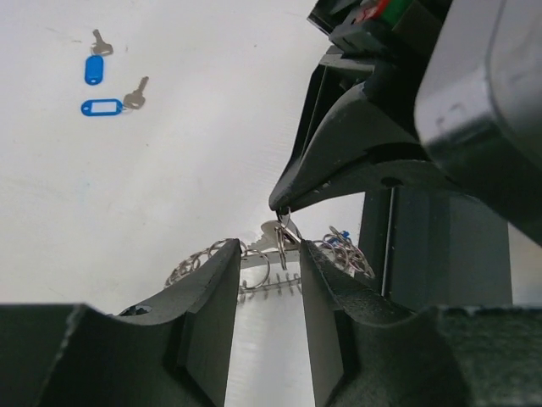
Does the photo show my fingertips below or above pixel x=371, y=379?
The fingertips appear above pixel x=371, y=379 in the photo.
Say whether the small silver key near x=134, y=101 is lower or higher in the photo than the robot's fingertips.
In the photo, the small silver key near x=134, y=101 appears higher than the robot's fingertips.
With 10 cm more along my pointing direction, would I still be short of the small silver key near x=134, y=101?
yes
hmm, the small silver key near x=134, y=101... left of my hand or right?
Left, as far as I can tell.
